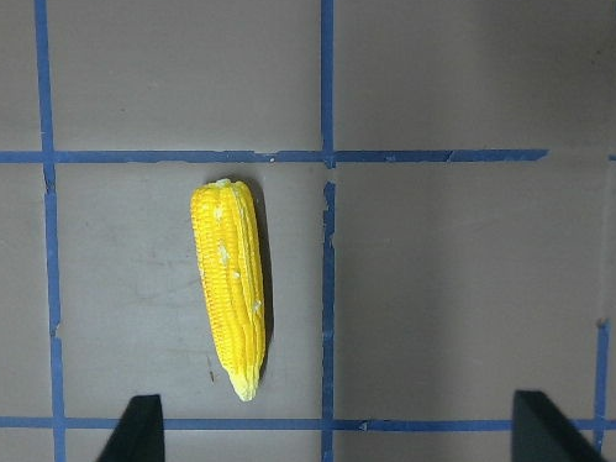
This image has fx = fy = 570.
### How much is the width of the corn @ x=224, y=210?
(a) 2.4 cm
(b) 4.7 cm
b

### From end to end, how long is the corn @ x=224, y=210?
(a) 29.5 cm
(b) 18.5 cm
b

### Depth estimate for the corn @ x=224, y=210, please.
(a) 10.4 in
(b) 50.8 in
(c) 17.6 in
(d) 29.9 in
c

